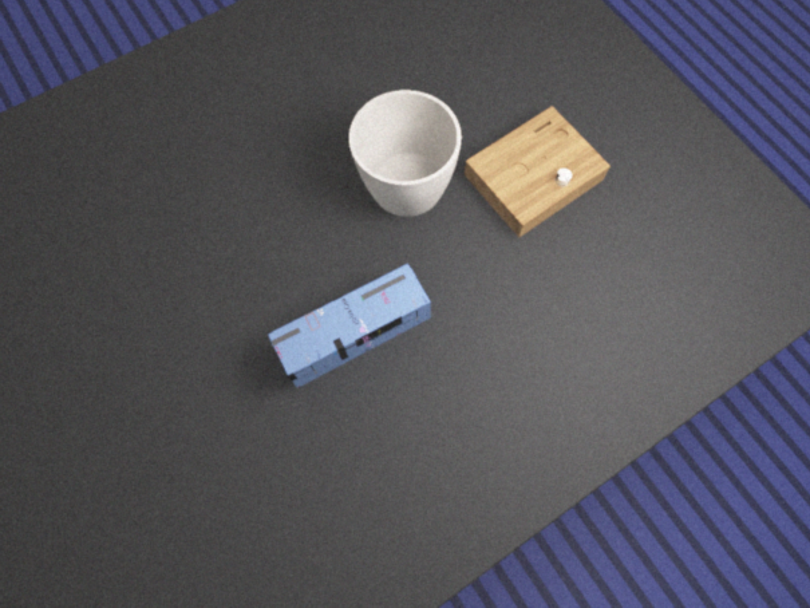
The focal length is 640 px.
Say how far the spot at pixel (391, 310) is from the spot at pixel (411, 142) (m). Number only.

0.273

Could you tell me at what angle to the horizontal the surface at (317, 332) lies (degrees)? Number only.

0

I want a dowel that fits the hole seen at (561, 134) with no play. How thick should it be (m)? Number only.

0.019

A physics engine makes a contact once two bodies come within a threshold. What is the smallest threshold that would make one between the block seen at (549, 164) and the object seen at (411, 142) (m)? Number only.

0.024

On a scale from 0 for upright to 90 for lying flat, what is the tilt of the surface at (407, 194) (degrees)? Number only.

6

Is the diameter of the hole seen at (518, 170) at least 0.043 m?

No

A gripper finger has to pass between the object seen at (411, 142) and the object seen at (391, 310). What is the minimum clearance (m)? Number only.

0.086

